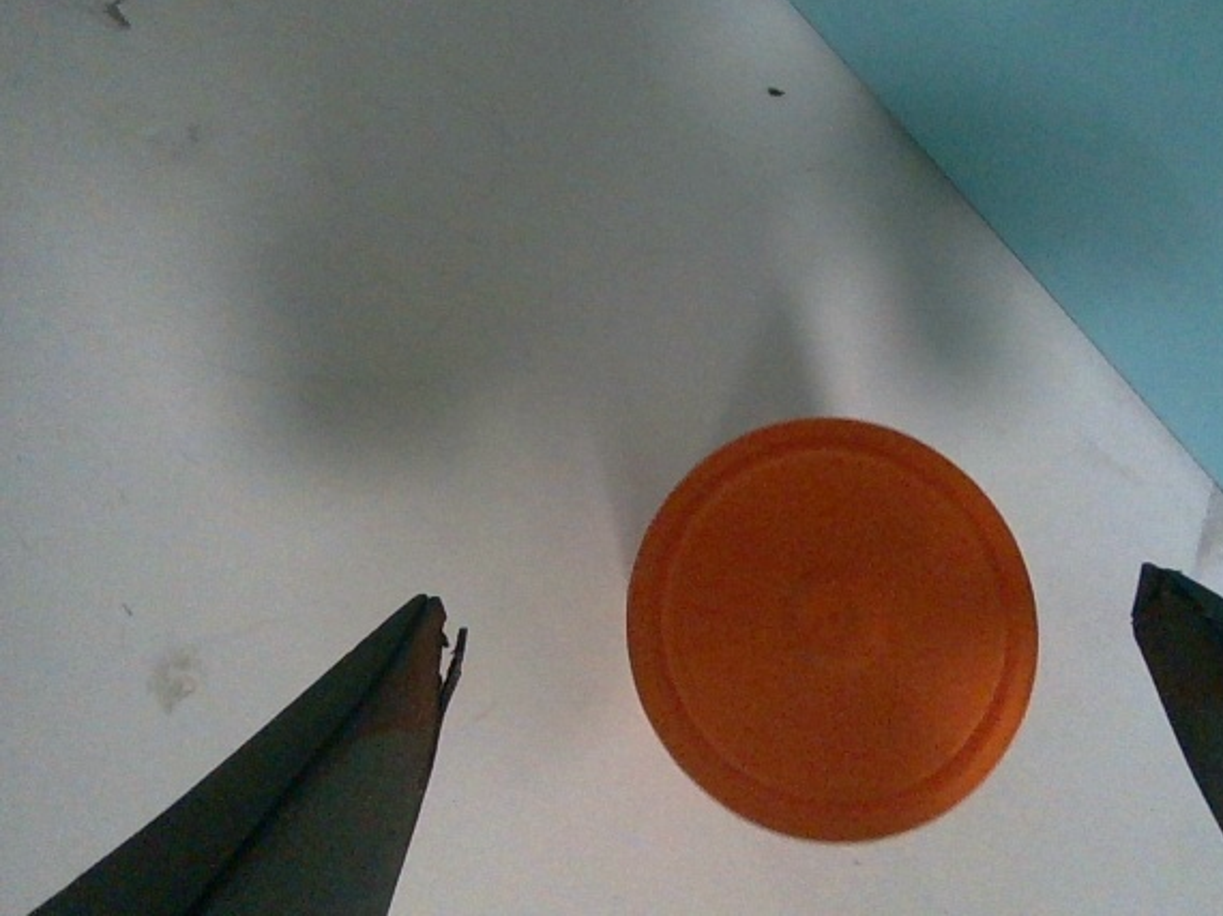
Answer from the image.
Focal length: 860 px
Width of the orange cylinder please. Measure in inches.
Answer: 1.7 inches.
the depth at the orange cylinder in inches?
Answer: 3.5 inches.
